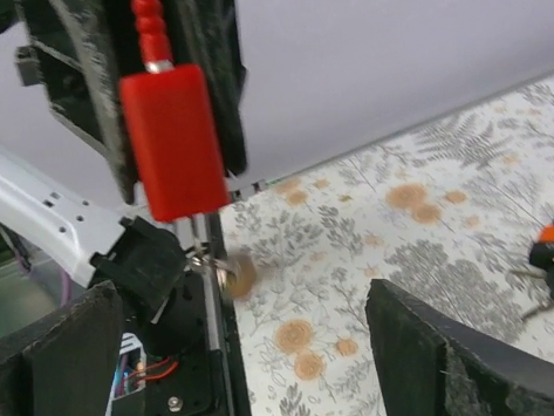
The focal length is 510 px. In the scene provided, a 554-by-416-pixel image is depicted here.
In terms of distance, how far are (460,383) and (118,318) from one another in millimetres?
95

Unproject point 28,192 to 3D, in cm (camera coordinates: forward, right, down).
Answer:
(42.8, -21.7, -1.3)

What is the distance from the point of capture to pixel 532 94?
67.6 centimetres

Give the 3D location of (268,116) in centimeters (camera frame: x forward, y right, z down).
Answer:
(74.8, -1.4, -13.3)

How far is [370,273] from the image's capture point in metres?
0.53

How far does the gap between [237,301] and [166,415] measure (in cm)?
14.5

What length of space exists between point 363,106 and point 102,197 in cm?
42.0

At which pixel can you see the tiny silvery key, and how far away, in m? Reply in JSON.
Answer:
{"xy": [225, 275], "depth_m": 0.596}

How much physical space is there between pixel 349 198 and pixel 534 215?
0.20 meters

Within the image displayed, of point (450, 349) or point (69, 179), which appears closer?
point (450, 349)

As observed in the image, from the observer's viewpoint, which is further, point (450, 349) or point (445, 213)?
point (445, 213)

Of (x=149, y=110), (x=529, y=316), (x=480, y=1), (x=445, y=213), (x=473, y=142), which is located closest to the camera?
(x=149, y=110)

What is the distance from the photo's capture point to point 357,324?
0.48m

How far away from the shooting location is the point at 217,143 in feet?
0.40

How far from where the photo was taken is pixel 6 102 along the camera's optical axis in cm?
66.4

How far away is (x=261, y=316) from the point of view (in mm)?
530

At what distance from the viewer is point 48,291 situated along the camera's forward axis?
693 millimetres

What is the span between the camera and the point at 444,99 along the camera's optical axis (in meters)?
0.78
